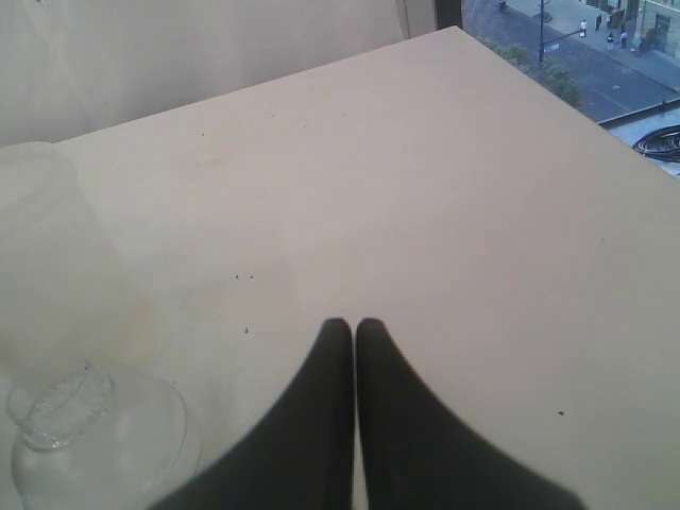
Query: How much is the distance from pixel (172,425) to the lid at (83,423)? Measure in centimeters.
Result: 5.2
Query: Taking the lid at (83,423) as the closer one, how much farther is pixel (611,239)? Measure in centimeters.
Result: 10.2
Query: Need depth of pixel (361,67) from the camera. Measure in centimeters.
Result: 71.7
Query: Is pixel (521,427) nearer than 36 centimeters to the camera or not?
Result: yep
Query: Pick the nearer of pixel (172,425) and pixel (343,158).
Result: pixel (172,425)
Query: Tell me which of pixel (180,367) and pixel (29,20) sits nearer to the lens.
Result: pixel (180,367)
